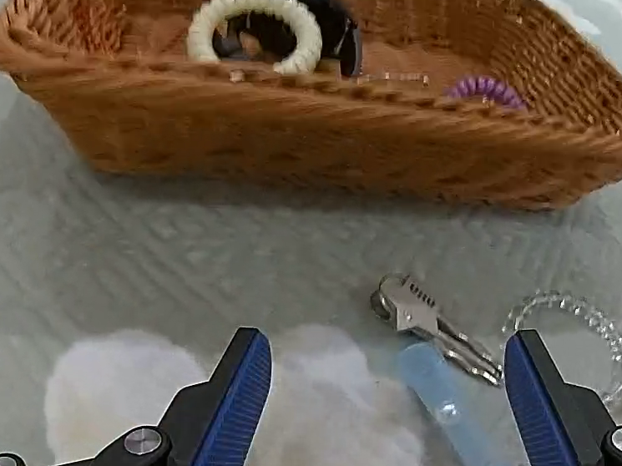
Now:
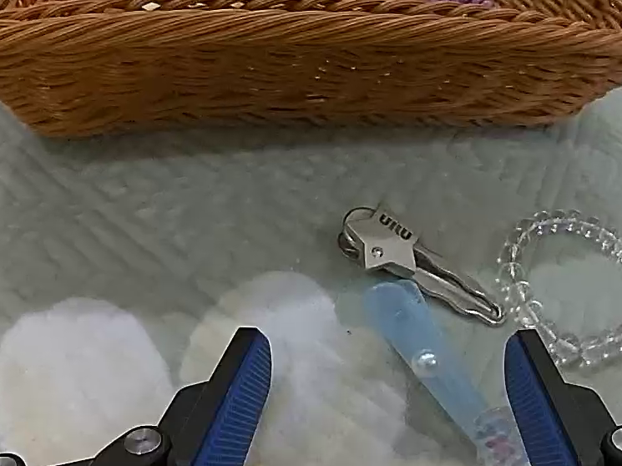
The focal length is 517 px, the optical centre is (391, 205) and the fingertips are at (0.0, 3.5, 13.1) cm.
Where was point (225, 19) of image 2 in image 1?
[304, 103]
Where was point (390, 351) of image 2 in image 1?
[414, 402]
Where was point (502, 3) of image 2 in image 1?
[521, 94]
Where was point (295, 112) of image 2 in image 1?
[336, 180]
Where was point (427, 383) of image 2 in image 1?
[447, 430]
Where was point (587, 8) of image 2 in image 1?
[595, 104]
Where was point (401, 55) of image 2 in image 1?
[441, 146]
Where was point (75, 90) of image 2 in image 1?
[142, 136]
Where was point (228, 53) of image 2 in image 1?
[293, 126]
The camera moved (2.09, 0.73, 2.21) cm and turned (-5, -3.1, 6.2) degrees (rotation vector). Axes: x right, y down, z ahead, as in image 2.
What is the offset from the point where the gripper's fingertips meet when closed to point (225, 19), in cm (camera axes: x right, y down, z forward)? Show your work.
Same point in image 1: (304, 103)
Lens distortion: too large to triangulate
Estimated depth ≈ 11.8 cm
Right of the camera ≈ -4.1 cm
Down from the camera ≈ -4.6 cm
From the fingertips = (right, down, depth) - fingertips = (-4.1, -4.6, 11.8) - (0.0, 3.5, 13.1) = (-4.1, -8.1, -1.3) cm
Between the fingers? no
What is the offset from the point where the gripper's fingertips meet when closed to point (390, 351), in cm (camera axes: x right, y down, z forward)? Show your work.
Same point in image 1: (414, 402)
Lens distortion: small
Without the rotation = (414, 402) rotated by (5, 3.1, -6.2) degrees = (459, 348)
Parallax in x = 459 - 390 = 69 px
Pixels from centre = 459 - 391 = 68 px
Depth = (focal length * move right - pixels from centre * move ahead) / parallax = (517 * 2.09 - 68 * 2.21) / 69 = (1080.53 - 150.28) / 69 = 930.25 / 69 = 13.5 cm
Right of the camera = (x - centre x) * depth / focal length = (390 - 391) * 13.5 / 517 = 0.0 cm
Down from the camera = (y - centre y) * depth / focal length = (351 - 205) * 13.5 / 517 = 3.8 cm
From the fingertips = (right, down, depth) - fingertips = (0.0, 3.8, 13.5) - (0.0, 3.5, 13.1) = (0.0, 0.3, 0.4) cm
Between the fingers? yes
